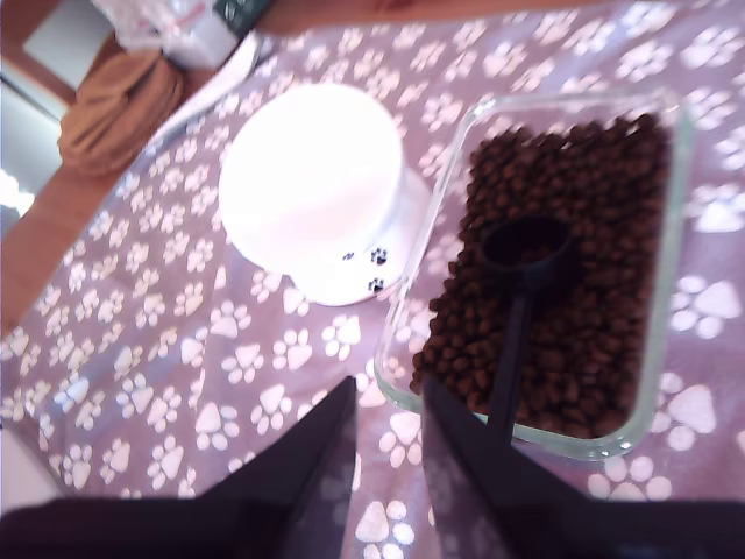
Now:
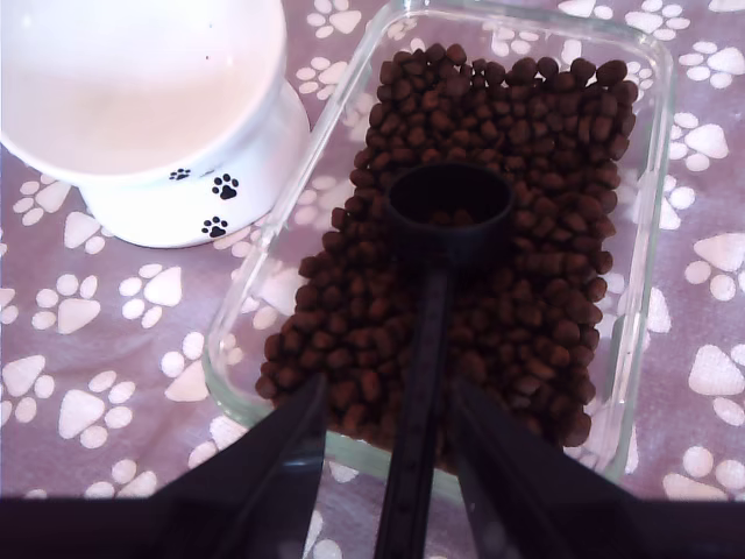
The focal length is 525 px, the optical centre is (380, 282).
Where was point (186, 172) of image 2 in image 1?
[352, 255]
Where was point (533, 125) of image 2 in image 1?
[591, 173]
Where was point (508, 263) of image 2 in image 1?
[578, 282]
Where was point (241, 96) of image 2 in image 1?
[380, 196]
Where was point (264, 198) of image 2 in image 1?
[406, 259]
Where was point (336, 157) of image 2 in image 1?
[454, 218]
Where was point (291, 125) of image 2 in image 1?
[418, 202]
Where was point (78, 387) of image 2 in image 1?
[306, 403]
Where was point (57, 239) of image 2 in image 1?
[280, 308]
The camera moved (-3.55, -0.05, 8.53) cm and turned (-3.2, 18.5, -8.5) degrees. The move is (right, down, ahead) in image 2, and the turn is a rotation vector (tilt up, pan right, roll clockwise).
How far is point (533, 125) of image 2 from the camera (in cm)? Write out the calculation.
Same point in image 1: (591, 173)
Lens distortion: small
Without the rotation = (591, 173) rotated by (3.2, -18.5, 8.5) degrees = (428, 170)
Disparity in x = 428 - 533 = -105 px
Pixels from centre = 428 - 380 = 48 px
Depth = (focal length * move right - pixels from centre * move ahead) / disparity = (525 * (-3.55) - 48 * 8.53) / (-105) = (-1863.75 - 409.44) / (-105) = -2273.19 / (-105) = 21.6 cm
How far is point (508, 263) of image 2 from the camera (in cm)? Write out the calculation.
Same point in image 1: (578, 282)
Lens distortion: small
Without the rotation = (578, 282) rotated by (3.2, -18.5, 8.5) degrees = (401, 269)
Disparity in x = 401 - 508 = -107 px
Pixels from centre = 401 - 380 = 21 px
Depth = (focal length * move right - pixels from centre * move ahead) / disparity = (525 * (-3.55) - 21 * 8.53) / (-107) = (-1863.75 - 179.13) / (-107) = -2042.88 / (-107) = 19.1 cm
